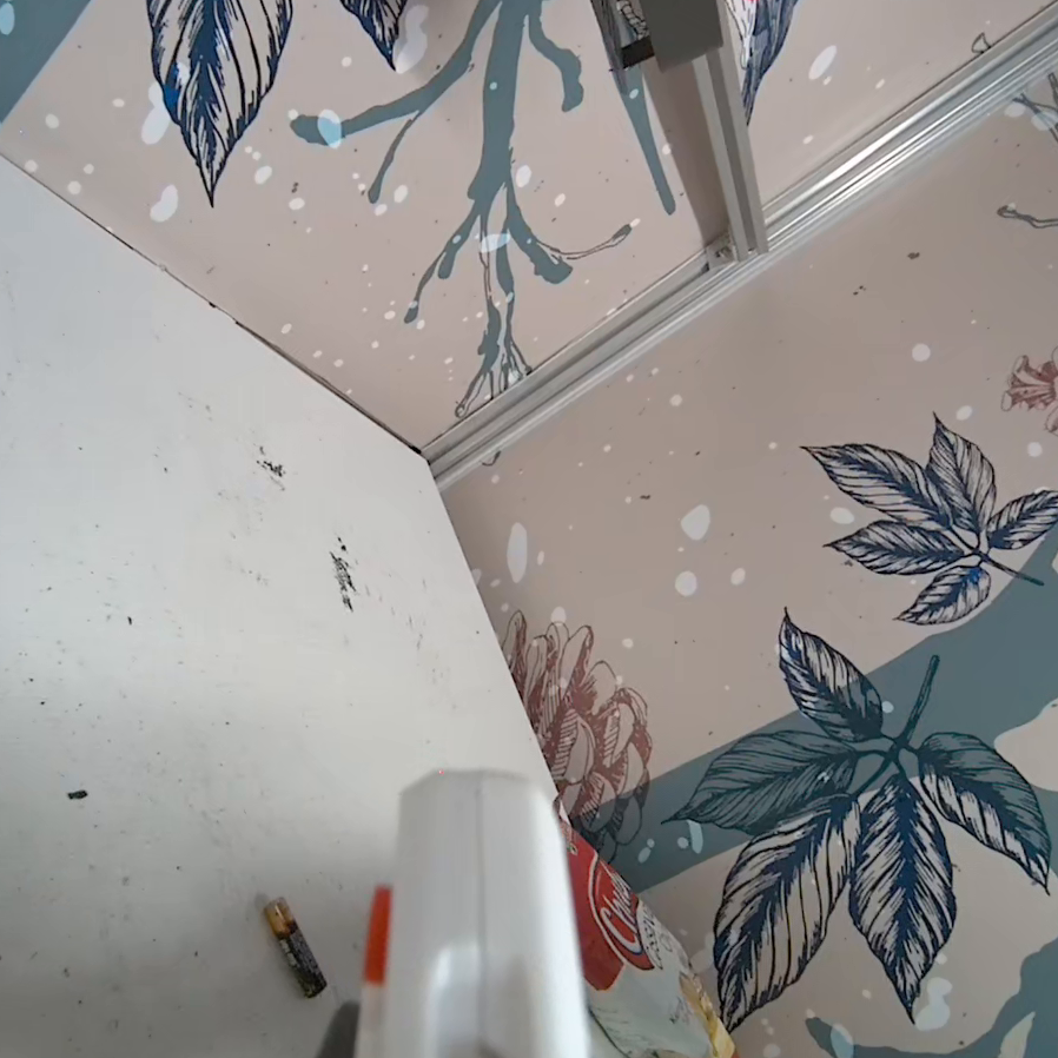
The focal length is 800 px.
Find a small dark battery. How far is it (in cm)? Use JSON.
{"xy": [277, 908], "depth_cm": 36.3}
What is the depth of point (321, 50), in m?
0.543
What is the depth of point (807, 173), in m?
0.811
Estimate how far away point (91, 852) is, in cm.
30.2
